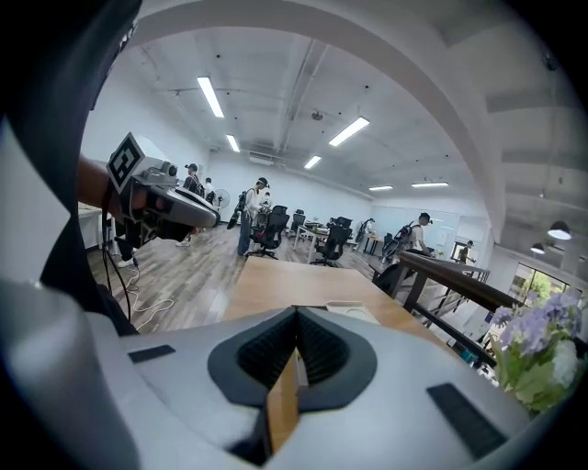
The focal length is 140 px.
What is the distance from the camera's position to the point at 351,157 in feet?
14.400

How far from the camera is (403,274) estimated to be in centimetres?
69.1

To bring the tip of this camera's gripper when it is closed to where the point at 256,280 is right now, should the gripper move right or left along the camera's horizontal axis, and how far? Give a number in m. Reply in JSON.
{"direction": "left", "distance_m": 0.170}

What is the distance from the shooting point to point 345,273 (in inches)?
36.74

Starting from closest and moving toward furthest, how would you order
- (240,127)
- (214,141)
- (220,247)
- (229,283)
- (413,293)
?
(413,293) → (229,283) → (220,247) → (240,127) → (214,141)

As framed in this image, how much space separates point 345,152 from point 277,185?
2906 millimetres

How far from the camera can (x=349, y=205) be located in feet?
19.548

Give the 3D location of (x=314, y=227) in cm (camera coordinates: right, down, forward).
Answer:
(44.4, -27.3, 313.7)

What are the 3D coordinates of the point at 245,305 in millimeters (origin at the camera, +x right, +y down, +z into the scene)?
(-170, 228, 436)

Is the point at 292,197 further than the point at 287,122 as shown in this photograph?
Yes

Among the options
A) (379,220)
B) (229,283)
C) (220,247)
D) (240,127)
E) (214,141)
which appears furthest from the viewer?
(379,220)

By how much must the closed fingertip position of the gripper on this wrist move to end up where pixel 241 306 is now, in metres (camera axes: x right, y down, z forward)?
(-0.176, 0.174, 0.318)

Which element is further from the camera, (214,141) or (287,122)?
(214,141)

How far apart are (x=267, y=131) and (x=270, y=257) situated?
12.611ft

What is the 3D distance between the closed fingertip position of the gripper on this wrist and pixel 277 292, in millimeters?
487

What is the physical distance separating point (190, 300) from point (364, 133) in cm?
494.7

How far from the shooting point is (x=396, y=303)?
60.9 cm

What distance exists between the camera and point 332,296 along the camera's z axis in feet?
2.002

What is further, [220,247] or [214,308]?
[220,247]

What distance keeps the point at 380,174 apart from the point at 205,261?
673.9cm

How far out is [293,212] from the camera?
223.45 inches

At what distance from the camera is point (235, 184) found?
5.166 meters

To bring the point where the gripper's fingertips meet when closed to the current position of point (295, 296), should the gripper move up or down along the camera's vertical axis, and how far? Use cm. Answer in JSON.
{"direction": "down", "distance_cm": 18.7}

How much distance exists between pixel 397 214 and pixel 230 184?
6.960 m

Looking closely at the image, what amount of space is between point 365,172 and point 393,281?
19.432 feet

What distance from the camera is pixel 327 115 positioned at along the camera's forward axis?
269.3 centimetres

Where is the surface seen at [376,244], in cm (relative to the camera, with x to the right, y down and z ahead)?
(348.1, 23.7, 547.0)
